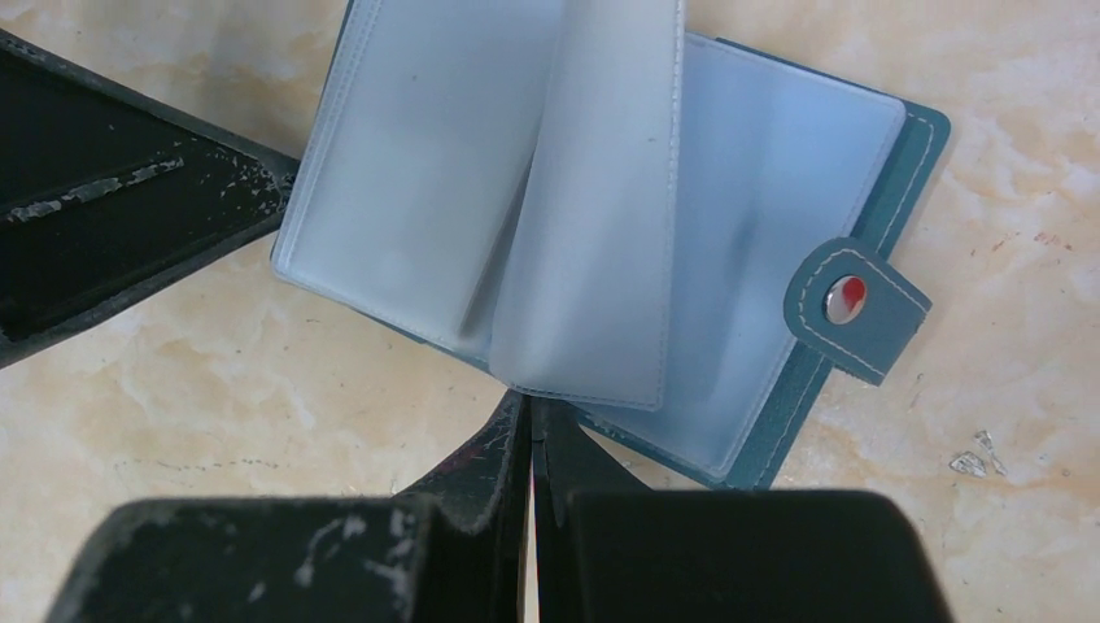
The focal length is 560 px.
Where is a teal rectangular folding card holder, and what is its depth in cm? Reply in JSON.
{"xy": [605, 197], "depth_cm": 12.0}
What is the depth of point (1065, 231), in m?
0.129
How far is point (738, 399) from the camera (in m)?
0.141
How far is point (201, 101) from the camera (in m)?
0.179
